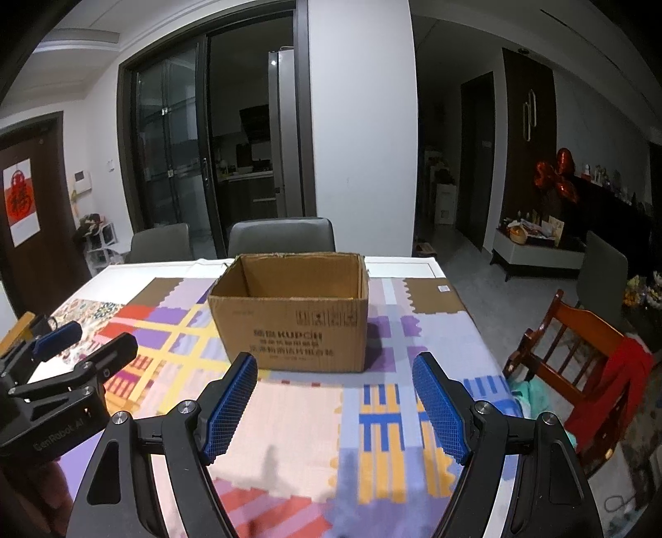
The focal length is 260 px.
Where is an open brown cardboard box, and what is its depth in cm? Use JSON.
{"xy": [292, 321], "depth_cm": 34.5}
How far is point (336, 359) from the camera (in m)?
0.382
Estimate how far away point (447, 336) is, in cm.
46.3
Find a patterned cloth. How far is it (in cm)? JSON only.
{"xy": [393, 397], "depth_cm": 35.6}
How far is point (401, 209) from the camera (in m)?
1.441
